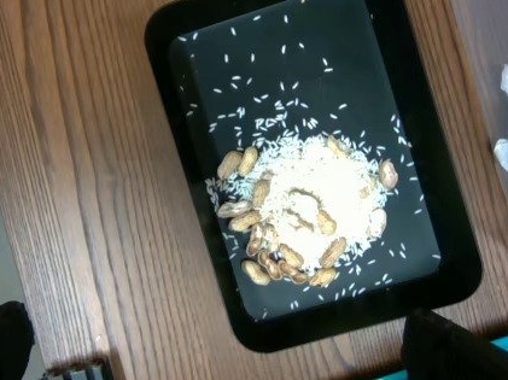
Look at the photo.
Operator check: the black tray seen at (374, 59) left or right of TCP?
Right.
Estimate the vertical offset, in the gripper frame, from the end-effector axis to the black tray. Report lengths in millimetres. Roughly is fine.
Up 25 mm.
